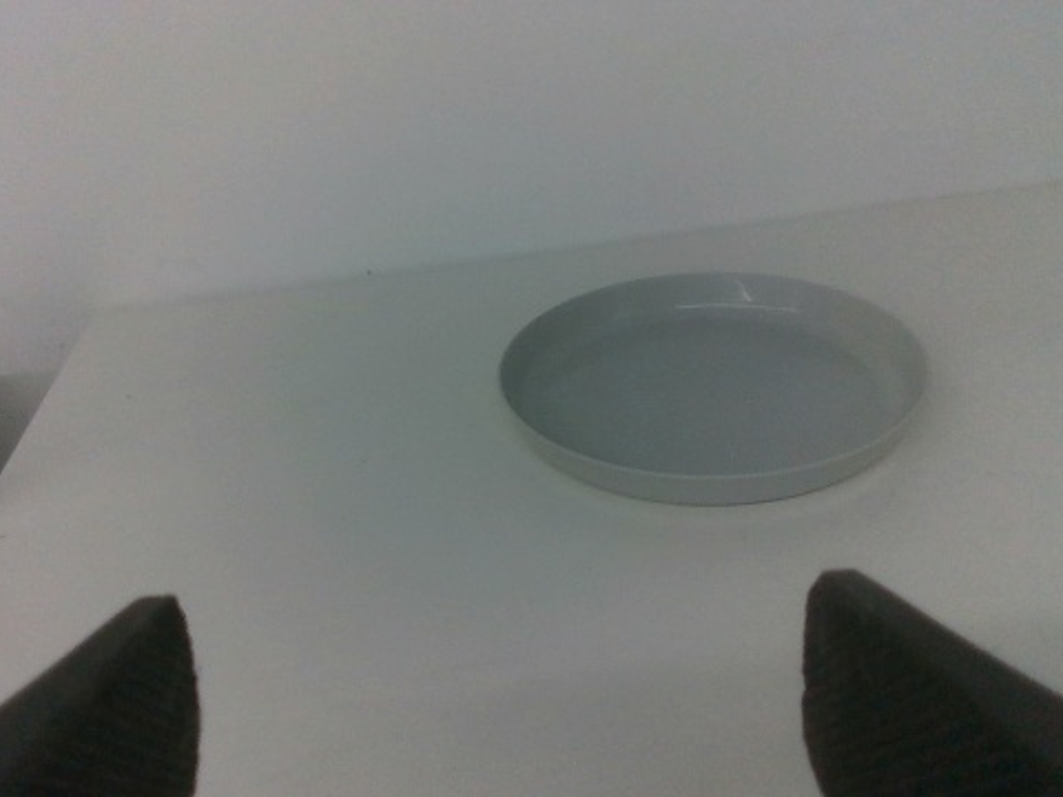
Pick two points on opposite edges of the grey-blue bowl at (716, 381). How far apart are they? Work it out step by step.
Real size ≈ 18.6 cm
Edge pixels: (501, 389), (922, 389)
Apparent size = 922 − 501 = 421 px
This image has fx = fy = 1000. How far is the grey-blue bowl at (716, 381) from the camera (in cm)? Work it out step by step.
Distance = focal length × real size / apparent size = 1000 × 18.6 / 421 = 44.2 cm
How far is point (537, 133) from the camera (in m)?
0.603
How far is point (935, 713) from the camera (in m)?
0.090
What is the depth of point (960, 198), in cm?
64.9
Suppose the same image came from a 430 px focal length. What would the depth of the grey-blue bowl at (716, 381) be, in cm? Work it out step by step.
Distance = focal length × real size / apparent size = 430 × 18.6 / 421 = 19.0 cm
